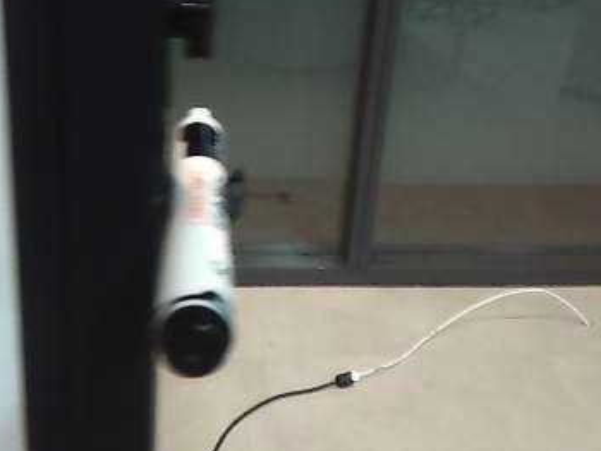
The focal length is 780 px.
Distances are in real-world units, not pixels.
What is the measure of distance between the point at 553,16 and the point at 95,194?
169.4 centimetres

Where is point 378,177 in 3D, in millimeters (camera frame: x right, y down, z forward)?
(180, -111, 1805)

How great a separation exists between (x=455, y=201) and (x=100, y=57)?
1.761 metres

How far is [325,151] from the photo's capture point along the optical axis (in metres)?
1.792

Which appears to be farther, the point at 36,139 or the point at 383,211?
the point at 383,211

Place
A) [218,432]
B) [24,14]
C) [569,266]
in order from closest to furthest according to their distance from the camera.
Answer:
[24,14]
[218,432]
[569,266]

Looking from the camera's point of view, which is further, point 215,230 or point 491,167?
point 491,167

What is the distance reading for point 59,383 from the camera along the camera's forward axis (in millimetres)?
213

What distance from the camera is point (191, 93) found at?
1699 mm

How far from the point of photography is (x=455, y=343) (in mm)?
1766

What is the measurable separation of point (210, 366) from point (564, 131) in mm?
1811

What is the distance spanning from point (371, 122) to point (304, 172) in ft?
0.639

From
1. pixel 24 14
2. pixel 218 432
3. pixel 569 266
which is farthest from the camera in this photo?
pixel 569 266

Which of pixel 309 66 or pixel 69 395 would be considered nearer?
pixel 69 395

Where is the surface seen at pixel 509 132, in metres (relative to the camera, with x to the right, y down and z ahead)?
(0.481, -0.213, 1.816)

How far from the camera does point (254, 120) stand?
1.744m

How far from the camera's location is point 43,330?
207mm

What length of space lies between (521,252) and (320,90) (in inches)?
26.41

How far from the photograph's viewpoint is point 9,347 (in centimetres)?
21.3

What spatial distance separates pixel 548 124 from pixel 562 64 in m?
0.139

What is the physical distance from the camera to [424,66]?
1.718 metres

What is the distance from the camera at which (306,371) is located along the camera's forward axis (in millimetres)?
1612

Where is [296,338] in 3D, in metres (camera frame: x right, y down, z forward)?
(-0.010, 0.251, 1.716)
